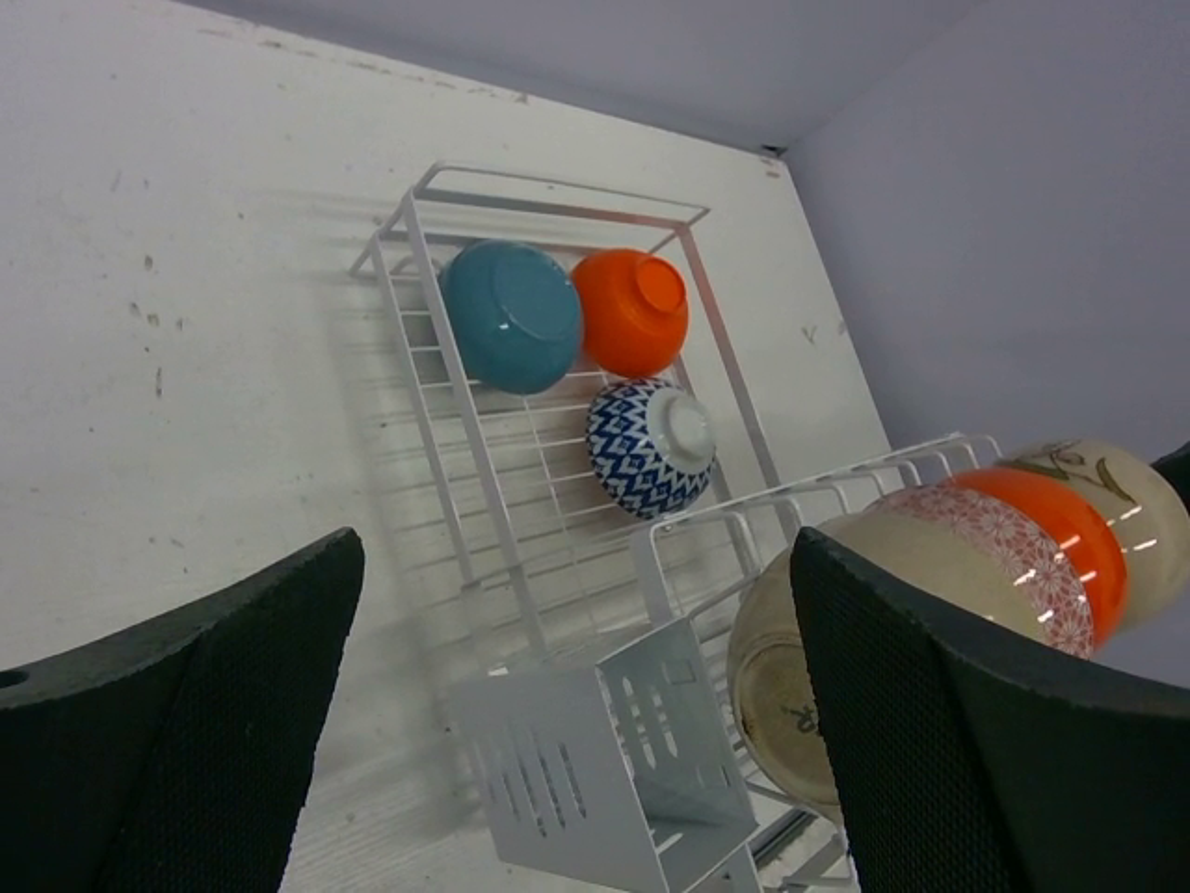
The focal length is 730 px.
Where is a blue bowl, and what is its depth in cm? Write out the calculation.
Pixel: (514, 307)
Edge pixels: (493, 241), (539, 390)
Span in pixels = sqrt((539 - 493)**2 + (390 - 241)**2) = 156 px
True span ~ 10.7 cm
Distance = focal length * true span / span in pixels = 730 * 10.7 / 156 = 50.1 cm
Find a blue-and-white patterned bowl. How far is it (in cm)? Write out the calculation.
Pixel: (651, 438)
Edge pixels: (591, 463), (711, 429)
Span in pixels = sqrt((711 - 591)**2 + (463 - 429)**2) = 125 px
True span ~ 9.5 cm
Distance = focal length * true span / span in pixels = 730 * 9.5 / 125 = 55.5 cm
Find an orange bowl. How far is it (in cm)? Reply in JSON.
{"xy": [1088, 544], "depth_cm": 33.9}
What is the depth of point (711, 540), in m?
0.664
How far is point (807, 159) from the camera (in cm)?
102.5
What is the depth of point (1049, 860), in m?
0.067
